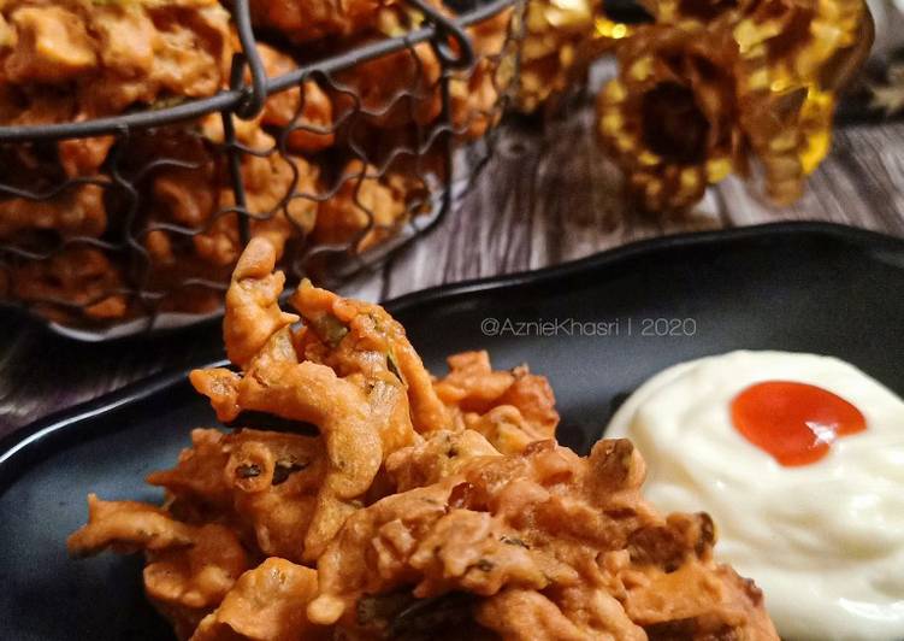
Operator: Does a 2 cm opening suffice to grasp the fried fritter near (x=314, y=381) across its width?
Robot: No.
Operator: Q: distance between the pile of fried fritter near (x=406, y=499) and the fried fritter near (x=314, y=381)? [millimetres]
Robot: 36 mm.
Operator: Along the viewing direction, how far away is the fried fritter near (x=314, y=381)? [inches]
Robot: 11 in.
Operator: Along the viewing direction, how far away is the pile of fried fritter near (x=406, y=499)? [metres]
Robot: 0.25 m.
